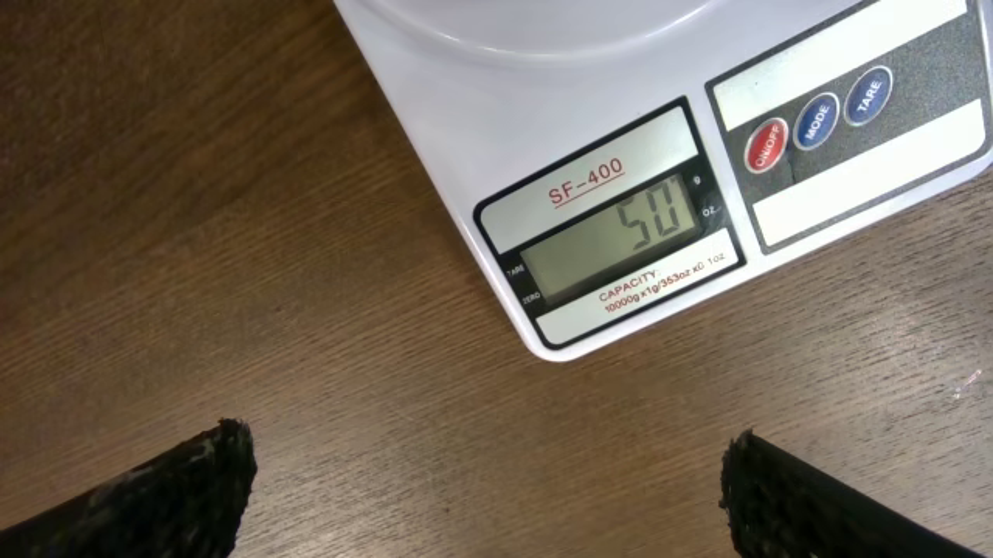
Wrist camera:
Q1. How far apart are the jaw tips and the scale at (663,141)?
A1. around 9.9 centimetres

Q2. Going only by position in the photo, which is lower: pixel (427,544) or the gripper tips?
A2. pixel (427,544)

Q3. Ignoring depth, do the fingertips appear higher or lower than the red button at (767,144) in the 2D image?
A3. lower

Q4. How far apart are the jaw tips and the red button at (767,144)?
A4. around 11.7 centimetres

